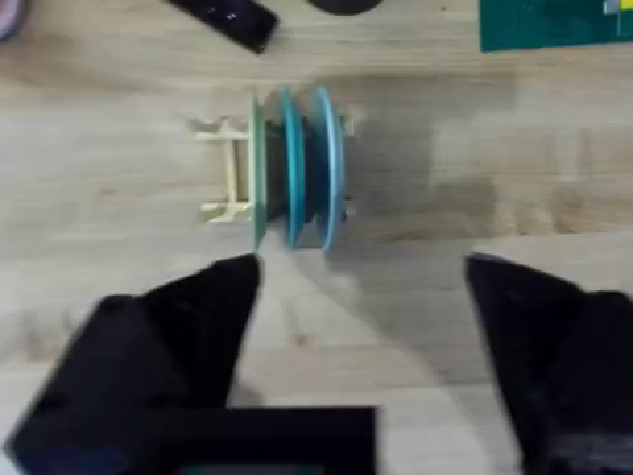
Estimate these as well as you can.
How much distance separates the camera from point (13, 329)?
44.8 cm

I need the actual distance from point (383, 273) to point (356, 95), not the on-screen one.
15.4 cm

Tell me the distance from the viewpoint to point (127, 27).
40.3 cm

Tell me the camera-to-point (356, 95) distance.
40.1 cm

